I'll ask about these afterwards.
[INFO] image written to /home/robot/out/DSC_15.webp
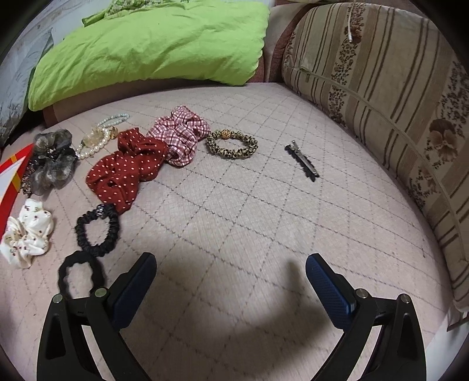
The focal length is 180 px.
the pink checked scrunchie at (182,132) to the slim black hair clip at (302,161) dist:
145 mm
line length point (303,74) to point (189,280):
515 mm
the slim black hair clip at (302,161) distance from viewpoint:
203 mm
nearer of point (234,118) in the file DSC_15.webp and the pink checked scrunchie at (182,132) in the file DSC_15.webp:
The pink checked scrunchie at (182,132) in the file DSC_15.webp
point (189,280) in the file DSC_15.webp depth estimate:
119 mm
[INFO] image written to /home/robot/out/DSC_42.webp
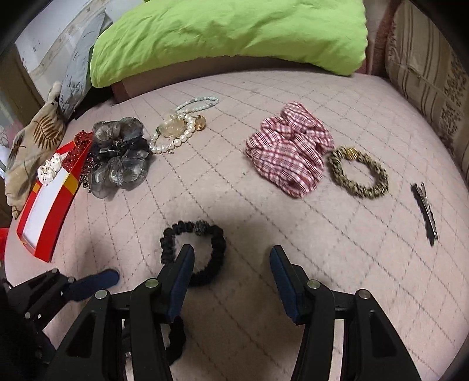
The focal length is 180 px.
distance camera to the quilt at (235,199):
154 mm
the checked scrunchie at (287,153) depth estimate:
131 mm
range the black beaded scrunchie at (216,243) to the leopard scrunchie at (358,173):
145 mm
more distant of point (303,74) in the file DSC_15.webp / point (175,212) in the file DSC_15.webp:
Point (303,74) in the file DSC_15.webp
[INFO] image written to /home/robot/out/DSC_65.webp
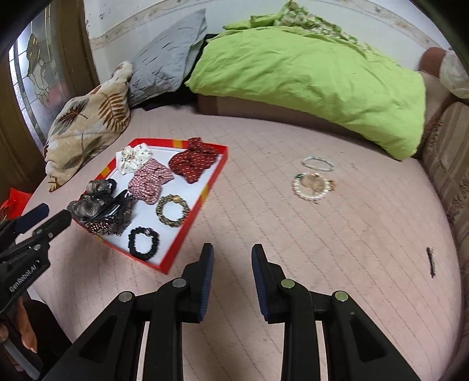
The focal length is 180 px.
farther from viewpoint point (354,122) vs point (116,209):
Point (354,122)
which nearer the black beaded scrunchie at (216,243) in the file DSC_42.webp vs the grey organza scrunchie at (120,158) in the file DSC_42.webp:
The black beaded scrunchie
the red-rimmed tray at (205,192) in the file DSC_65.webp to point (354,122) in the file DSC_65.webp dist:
403 mm
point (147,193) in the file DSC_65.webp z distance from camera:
277 mm
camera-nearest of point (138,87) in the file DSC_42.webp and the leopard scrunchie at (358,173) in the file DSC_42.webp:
The leopard scrunchie at (358,173) in the file DSC_42.webp
